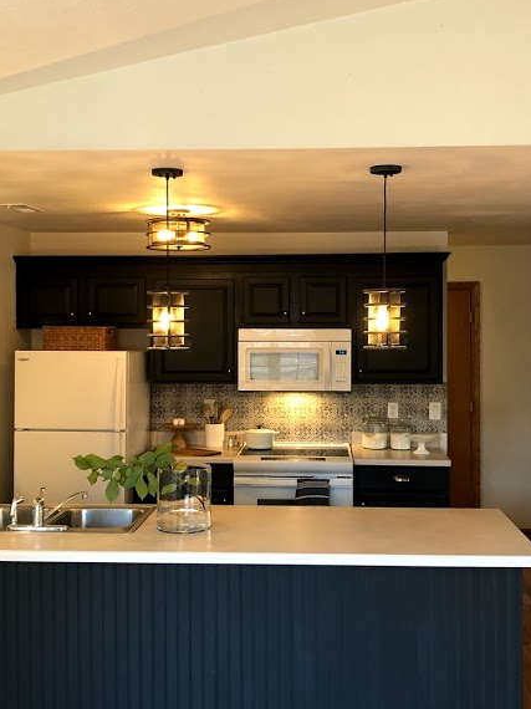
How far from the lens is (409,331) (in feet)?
20.6

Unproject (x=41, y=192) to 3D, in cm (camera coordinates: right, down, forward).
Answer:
(-107, -78, 443)

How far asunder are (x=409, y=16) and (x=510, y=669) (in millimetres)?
2530

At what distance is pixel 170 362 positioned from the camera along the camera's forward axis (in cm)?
645

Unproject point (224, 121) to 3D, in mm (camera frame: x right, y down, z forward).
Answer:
(-151, -858, 3397)

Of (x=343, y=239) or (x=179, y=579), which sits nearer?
(x=179, y=579)

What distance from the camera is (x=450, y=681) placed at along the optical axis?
12.1ft

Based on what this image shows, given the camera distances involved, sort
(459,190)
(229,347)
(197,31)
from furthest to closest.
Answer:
(229,347) → (459,190) → (197,31)

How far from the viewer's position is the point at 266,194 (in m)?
4.51

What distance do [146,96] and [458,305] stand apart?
488 cm

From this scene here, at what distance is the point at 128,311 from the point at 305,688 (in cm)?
328

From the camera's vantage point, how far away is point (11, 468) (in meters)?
6.24

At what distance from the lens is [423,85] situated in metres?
3.35

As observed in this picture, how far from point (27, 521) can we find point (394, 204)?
8.05 ft

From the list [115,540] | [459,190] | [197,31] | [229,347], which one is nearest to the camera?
[197,31]

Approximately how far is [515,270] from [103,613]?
201 inches

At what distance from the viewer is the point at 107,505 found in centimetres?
428

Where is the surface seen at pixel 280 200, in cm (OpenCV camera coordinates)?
(8, -79, 473)

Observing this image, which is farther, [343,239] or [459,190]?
[343,239]

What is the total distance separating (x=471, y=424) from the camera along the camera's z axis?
307 inches

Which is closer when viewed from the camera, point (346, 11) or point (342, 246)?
point (346, 11)

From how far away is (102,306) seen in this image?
6.38 m

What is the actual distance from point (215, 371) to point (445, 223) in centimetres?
186
